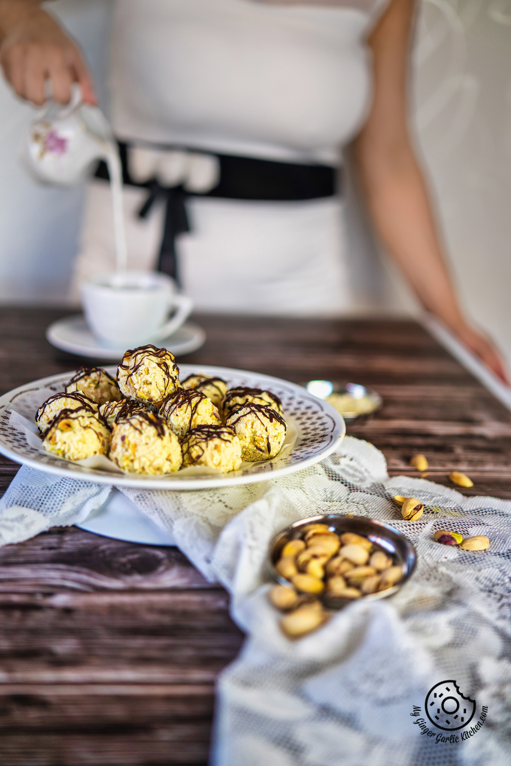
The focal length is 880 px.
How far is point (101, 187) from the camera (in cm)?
109.5
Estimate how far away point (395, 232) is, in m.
1.15
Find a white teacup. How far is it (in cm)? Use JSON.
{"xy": [133, 308], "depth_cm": 80.8}
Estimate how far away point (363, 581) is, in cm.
48.7
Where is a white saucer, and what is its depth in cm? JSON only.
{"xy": [89, 344], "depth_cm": 83.1}
